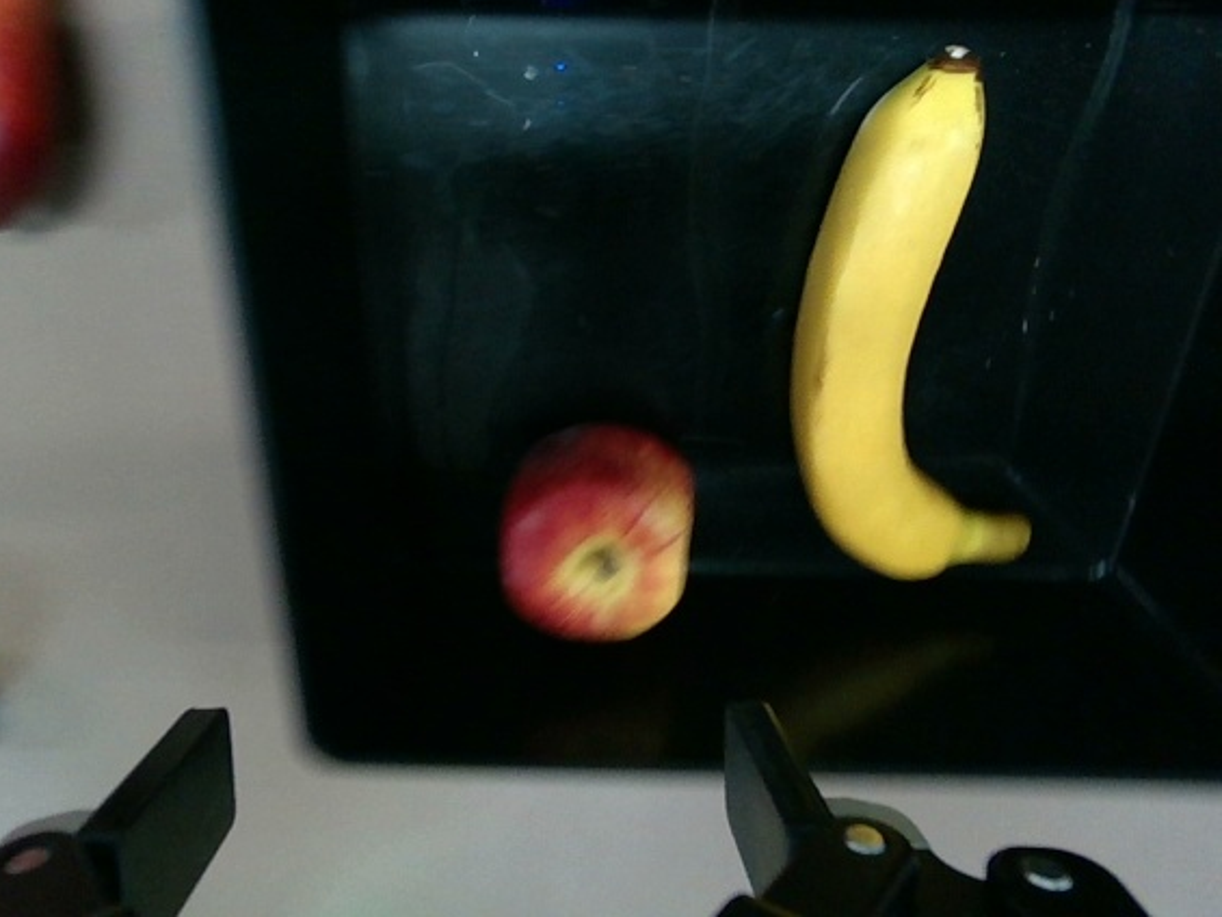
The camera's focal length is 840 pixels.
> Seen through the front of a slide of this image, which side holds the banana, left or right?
right
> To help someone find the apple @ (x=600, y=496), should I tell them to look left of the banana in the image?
yes
